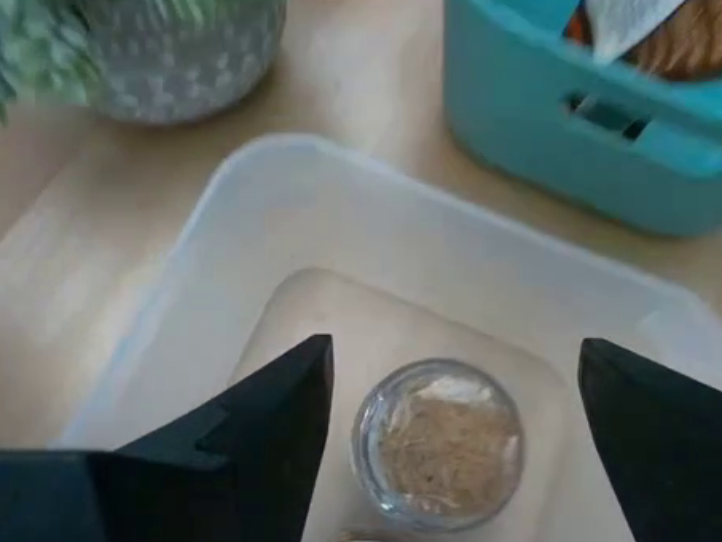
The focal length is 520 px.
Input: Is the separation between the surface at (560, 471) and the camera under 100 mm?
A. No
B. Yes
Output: A. No
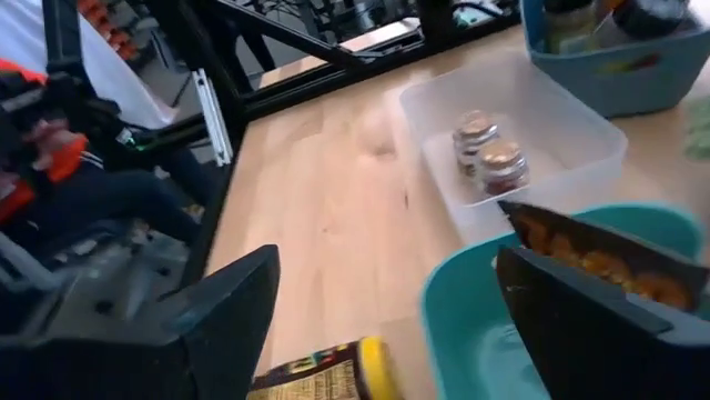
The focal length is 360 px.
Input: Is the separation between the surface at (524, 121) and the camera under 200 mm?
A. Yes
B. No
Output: B. No
